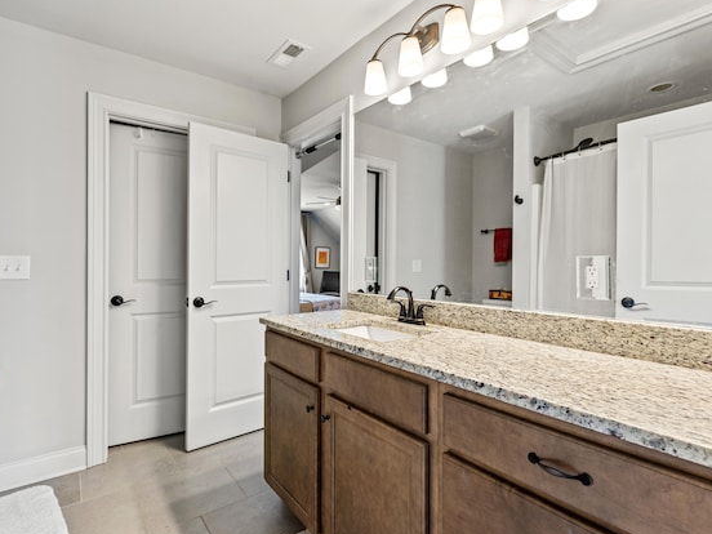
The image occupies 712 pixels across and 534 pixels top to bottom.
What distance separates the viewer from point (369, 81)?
2.01 meters

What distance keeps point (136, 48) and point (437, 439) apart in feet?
8.48

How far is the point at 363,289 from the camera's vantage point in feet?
7.23

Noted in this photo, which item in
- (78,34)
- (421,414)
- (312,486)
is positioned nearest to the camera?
(421,414)

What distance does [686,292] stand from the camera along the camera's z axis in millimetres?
1096

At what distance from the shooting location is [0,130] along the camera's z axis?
1.89 metres

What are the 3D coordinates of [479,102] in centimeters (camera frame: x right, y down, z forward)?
(52, -70, 165)

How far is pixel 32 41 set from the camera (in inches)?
77.3

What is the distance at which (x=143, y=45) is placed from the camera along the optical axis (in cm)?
217

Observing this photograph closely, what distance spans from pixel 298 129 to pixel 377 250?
1.16 meters

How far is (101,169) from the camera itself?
2154 mm

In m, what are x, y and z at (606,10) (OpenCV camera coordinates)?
(0.80, -0.82, 1.26)

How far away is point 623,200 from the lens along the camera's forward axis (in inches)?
46.9

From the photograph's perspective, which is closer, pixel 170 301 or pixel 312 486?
pixel 312 486

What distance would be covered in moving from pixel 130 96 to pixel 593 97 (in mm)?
2407

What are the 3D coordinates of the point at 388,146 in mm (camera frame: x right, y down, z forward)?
(174, -648, 2069)

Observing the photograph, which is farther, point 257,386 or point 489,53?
point 257,386

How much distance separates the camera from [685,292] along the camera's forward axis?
110cm

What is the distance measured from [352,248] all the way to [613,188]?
133 centimetres

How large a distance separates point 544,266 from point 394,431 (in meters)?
0.80

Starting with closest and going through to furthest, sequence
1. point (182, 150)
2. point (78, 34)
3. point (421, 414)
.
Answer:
1. point (421, 414)
2. point (78, 34)
3. point (182, 150)

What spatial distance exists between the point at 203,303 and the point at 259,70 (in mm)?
1555

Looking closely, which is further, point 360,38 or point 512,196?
point 360,38
